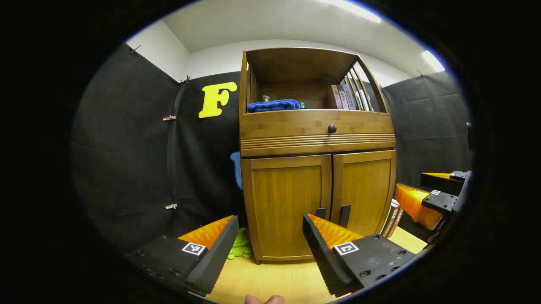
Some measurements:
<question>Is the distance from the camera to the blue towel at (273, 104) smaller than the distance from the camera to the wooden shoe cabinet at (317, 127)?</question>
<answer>nope</answer>
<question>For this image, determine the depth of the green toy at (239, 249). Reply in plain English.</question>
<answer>Estimated at 20.4 inches.</answer>
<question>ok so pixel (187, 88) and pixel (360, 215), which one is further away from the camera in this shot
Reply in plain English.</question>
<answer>The more distant is pixel (187, 88).</answer>
